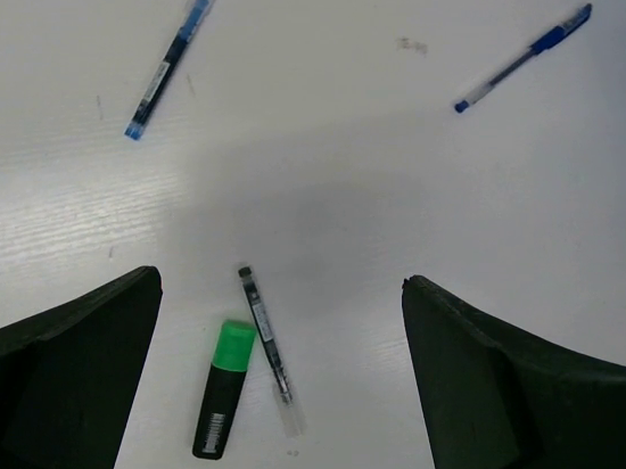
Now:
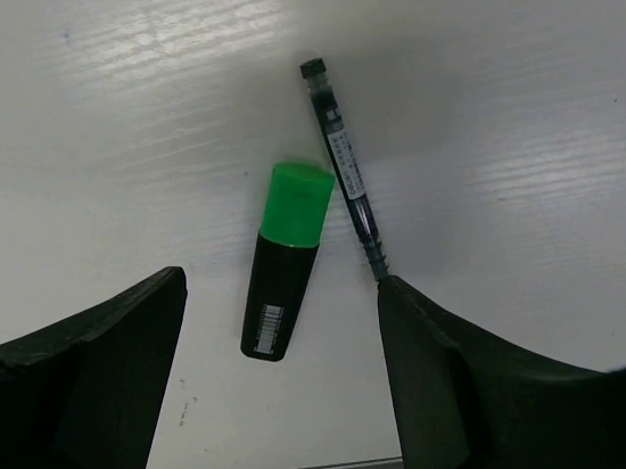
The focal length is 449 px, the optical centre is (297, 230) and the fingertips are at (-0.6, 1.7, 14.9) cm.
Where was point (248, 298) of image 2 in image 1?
[200, 412]
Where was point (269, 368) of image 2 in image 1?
[212, 466]
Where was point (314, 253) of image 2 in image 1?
[243, 379]
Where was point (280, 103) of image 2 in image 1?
[226, 288]
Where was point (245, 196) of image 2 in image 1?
[202, 343]
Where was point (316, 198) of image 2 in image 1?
[245, 340]
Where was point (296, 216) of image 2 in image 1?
[233, 351]
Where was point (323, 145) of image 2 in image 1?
[250, 311]
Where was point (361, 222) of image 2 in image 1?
[271, 356]
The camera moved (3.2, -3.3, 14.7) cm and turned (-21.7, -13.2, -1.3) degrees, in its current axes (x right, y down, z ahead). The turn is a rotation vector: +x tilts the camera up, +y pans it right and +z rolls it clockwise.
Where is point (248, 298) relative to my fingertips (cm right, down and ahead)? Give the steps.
Match in image 1: (200, 412)
Lens distortion: small
Without the rotation = (200, 412) rotated by (21.7, 13.2, 1.3) degrees = (307, 230)
Shift in y = 230 − 298 = -68 px
Pixels from centre = 230 − 230 = 0 px
Depth = (focal length × move down − pixels from centre × move ahead) ÷ shift = (449 × (-3.3) − 0 × 14.7) ÷ (-68) = (-1481.7 − 0) ÷ (-68) = -1481.7 ÷ (-68) = 21.8 cm
Right of the camera = (x − centre x) × depth ÷ focal length = (248 − 297) × 21.8 ÷ 449 = -2.4 cm
Down from the camera = (y − centre y) × depth ÷ focal length = (298 − 230) × 21.8 ÷ 449 = 3.3 cm
From the fingertips = (right, down, depth) − fingertips = (-2.4, 3.3, 21.8) − (-0.6, 1.7, 14.9) = (-1.8, 1.6, 6.9) cm
Between the fingers? no
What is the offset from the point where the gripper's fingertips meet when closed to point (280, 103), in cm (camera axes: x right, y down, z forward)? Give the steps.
Match in image 1: (226, 288)
Lens distortion: small
Without the rotation = (226, 288) rotated by (21.7, 13.2, 1.3) degrees = (332, 114)
Shift in x = 332 − 280 = 52 px
Pixels from centre = 332 − 297 = 35 px
Depth = (focal length × move right − pixels from centre × move ahead) ÷ shift = (449 × 3.2 − 35 × 14.7) ÷ 52 = (1436.8 − 514.5) ÷ 52 = 922.3 ÷ 52 = 17.7 cm
Right of the camera = (x − centre x) × depth ÷ focal length = (280 − 297) × 17.7 ÷ 449 = -0.7 cm
Down from the camera = (y − centre y) × depth ÷ focal length = (103 − 230) × 17.7 ÷ 449 = -5.0 cm
From the fingertips = (right, down, depth) − fingertips = (-0.7, -5.0, 17.7) − (-0.6, 1.7, 14.9) = (-0.1, -6.7, 2.8) cm
Between the fingers? no
